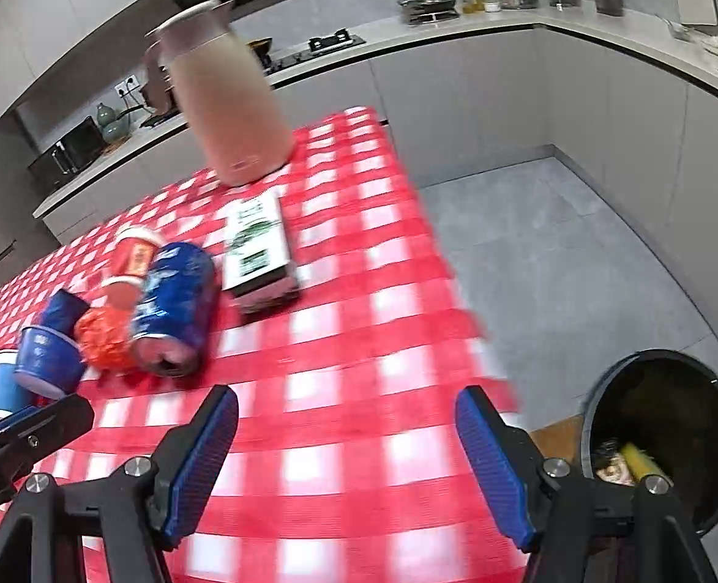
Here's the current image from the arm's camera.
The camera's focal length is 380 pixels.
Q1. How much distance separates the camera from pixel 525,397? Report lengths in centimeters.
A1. 104.1 centimeters or so.

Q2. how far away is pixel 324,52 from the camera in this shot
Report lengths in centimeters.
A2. Roughly 146.8 centimeters from the viewpoint.

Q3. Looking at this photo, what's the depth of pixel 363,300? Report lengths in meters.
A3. I'd say 0.277 meters.

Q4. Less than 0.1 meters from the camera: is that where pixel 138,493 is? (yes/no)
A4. Yes

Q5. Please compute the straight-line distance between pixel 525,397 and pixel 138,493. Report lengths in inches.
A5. It comes to 45.7 inches.

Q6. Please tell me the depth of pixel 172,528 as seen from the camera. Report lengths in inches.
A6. I'd estimate 2.4 inches.

